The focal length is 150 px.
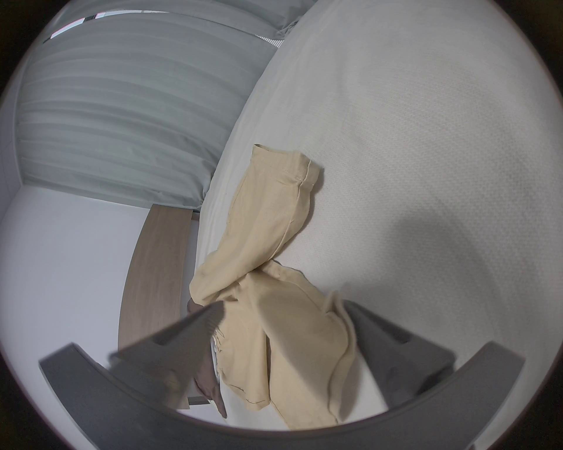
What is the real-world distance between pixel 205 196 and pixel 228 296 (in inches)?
48.22

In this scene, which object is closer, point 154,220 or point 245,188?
point 245,188

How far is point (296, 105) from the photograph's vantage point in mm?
200

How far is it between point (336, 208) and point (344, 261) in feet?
0.132

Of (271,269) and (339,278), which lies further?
(271,269)

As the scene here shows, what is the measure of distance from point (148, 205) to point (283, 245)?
5.088ft

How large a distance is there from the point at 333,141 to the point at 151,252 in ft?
4.198

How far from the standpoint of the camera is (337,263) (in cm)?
10.4

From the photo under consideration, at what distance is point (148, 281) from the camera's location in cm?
75.8

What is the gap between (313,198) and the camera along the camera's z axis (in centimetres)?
13.5

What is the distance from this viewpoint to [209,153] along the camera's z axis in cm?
102.3

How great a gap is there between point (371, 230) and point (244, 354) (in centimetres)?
26.3

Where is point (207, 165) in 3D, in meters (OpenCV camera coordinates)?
(-0.568, -0.458, 1.059)

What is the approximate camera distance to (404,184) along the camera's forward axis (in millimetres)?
71

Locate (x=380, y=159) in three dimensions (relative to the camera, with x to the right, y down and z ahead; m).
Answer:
(0.066, -0.043, 0.085)

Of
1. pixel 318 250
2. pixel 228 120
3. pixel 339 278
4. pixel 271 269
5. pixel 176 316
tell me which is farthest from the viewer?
pixel 228 120

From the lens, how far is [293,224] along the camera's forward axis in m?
0.133

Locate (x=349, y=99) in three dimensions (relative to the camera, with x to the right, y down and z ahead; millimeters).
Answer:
(65, -119, 111)

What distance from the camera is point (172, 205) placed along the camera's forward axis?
46.86 inches

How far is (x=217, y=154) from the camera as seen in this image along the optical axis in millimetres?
1038

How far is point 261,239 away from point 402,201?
119 mm

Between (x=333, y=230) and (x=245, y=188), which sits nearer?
(x=333, y=230)

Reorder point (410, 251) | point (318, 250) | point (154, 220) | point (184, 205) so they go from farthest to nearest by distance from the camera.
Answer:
point (184, 205) > point (154, 220) > point (318, 250) > point (410, 251)
